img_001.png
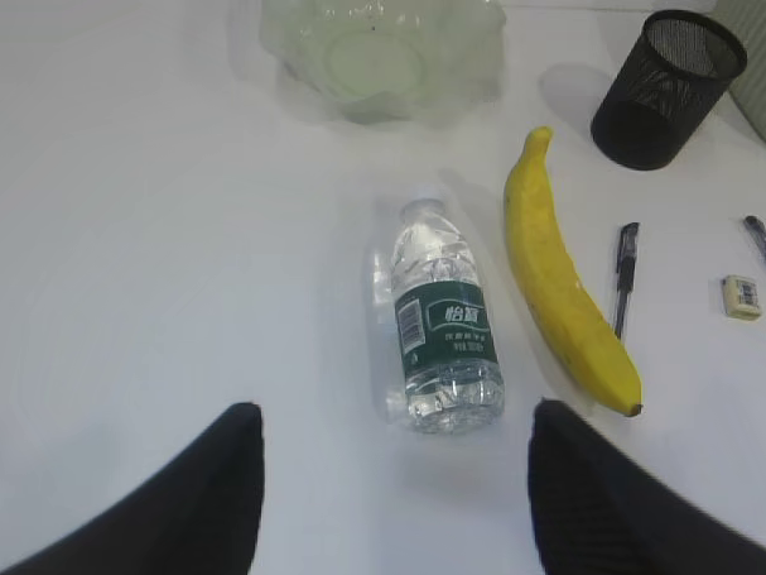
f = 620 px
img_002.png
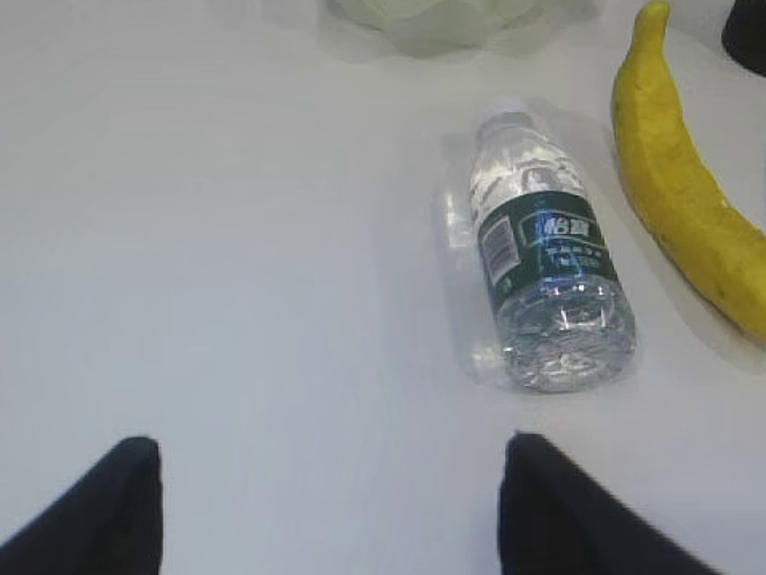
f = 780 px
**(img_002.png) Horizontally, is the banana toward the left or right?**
right

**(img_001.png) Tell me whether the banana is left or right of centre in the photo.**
right

